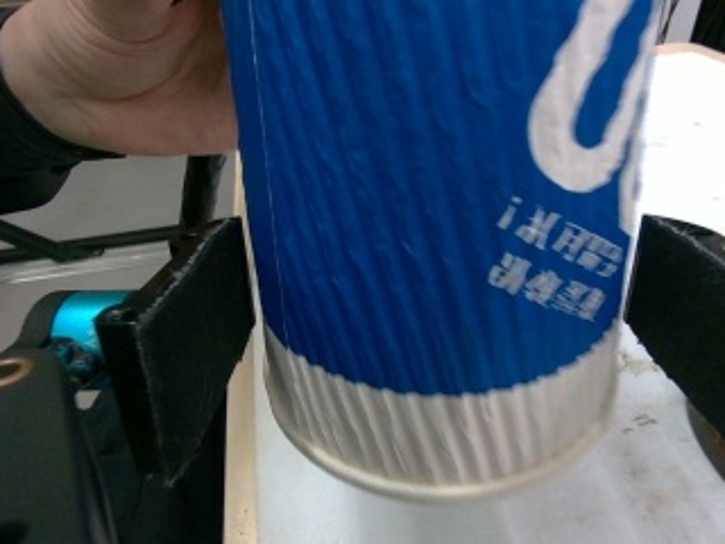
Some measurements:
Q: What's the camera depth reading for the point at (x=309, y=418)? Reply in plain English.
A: The point at (x=309, y=418) sits about 0.09 metres away.
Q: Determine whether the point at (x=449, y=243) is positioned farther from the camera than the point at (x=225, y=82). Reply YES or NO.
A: NO
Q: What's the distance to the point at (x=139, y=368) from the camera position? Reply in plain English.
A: 0.06 metres from the camera.
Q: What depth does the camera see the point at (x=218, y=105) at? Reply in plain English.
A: The depth is 0.18 metres.
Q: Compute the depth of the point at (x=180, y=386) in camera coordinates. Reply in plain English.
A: It's 0.07 metres away.
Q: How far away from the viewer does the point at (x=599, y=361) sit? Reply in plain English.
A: Roughly 0.08 metres from the viewpoint.
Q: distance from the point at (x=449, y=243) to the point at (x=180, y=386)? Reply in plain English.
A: Straight line: 0.04 metres.
